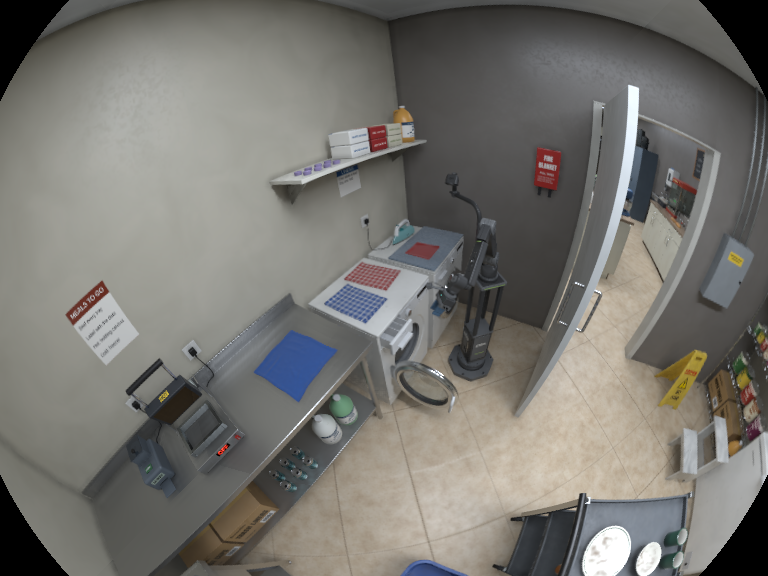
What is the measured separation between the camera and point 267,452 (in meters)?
0.81

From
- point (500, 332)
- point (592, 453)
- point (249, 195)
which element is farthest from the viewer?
point (500, 332)

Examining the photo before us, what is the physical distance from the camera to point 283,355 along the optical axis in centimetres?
120.6

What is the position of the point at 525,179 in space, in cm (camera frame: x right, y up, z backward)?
(105.0, 80.5, -159.4)

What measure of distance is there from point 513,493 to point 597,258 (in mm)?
1519

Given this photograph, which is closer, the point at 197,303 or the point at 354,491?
the point at 197,303

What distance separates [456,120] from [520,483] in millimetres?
2642

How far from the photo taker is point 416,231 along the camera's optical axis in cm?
222.4

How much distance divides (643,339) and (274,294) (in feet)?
10.17

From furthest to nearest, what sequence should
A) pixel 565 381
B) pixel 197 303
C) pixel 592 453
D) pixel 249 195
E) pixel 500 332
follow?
pixel 500 332, pixel 565 381, pixel 592 453, pixel 249 195, pixel 197 303

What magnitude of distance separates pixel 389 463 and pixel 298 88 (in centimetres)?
238.6

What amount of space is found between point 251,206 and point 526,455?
2.31m

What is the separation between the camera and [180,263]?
0.88 m

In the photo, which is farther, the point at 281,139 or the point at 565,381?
the point at 565,381

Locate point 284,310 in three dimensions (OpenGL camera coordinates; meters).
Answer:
(-0.603, -0.136, -1.478)

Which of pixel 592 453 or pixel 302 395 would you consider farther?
pixel 592 453

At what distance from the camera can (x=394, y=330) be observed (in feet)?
4.62

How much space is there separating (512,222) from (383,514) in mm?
2325

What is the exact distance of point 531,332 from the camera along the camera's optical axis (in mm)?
2217

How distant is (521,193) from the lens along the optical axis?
1.68 meters

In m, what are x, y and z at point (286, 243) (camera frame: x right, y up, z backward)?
(-0.553, 0.252, -1.374)

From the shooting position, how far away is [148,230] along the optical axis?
2.343 ft

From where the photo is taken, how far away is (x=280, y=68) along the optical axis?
0.91 meters
